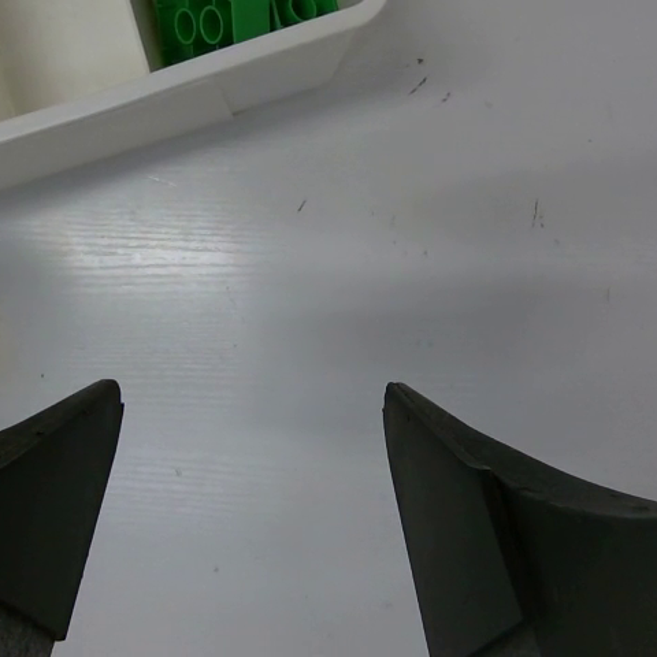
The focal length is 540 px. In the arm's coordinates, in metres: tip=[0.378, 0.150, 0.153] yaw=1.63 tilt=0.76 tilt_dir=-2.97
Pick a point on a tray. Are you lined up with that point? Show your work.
Tray: at (93, 123)
Spot straight below the gripper: (288, 331)
Error right in the image ≈ -0.067 m
Error up in the image ≈ 0.088 m
Image right, in the arm's axes = (cos(yaw), sin(yaw)) = (cos(1.63), sin(1.63)) = (-0.059, 0.998)
Image up, in the arm's axes = (-sin(yaw), cos(yaw)) = (-0.998, -0.059)
Move = error right · image right + error up · image up = -0.067 · (-0.059, 0.998) + 0.088 · (-0.998, -0.059) = (-0.084, -0.072) m
New position = tip + move = (0.378, 0.150) + (-0.084, -0.072) = (0.294, 0.078) m
Distance to move = √((-0.084)² + (-0.072)²) = 0.111 m
Lined up (within 0.02 m)? 0.111 ≥ 0.02, so no
